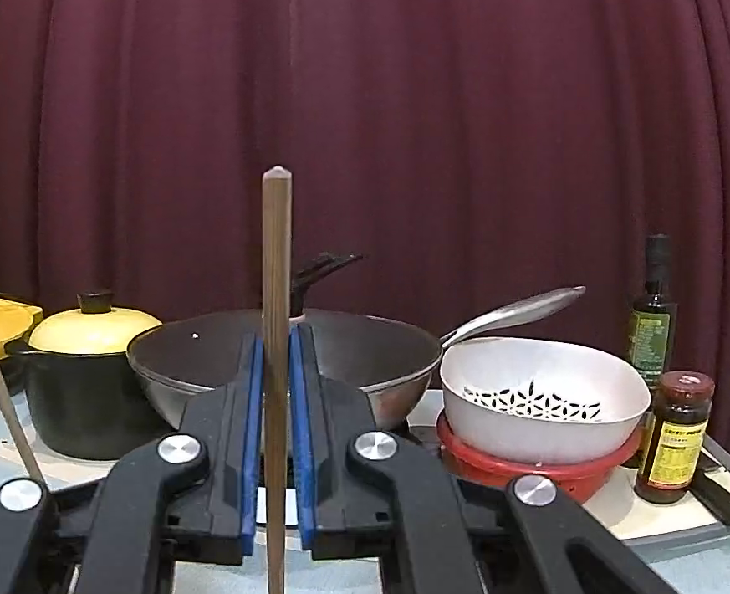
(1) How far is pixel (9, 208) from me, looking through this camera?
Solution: 935 millimeters
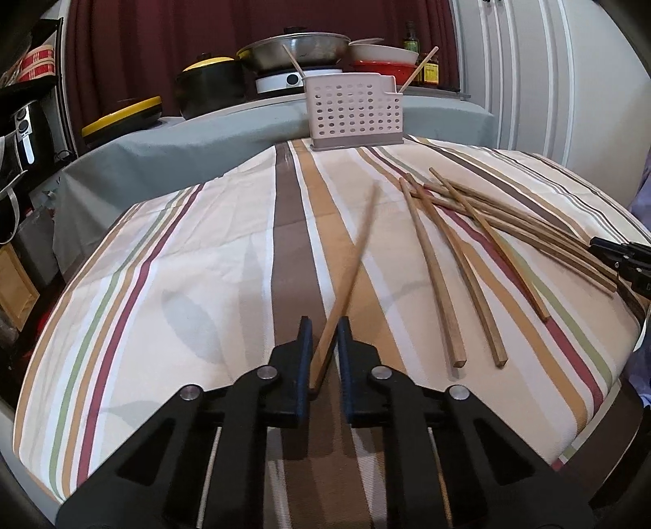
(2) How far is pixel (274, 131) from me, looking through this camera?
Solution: 507 millimeters
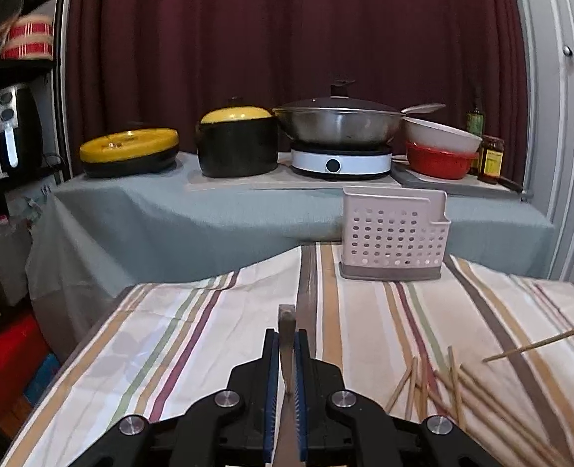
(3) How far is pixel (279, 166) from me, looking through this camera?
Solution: 838 millimeters
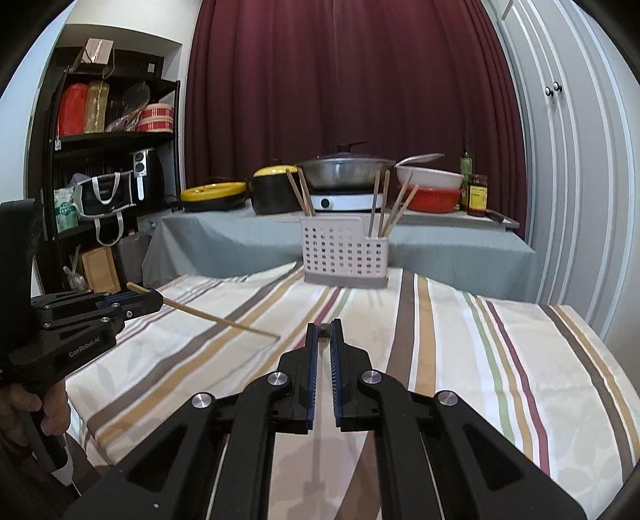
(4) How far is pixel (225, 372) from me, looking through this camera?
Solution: 277 millimeters
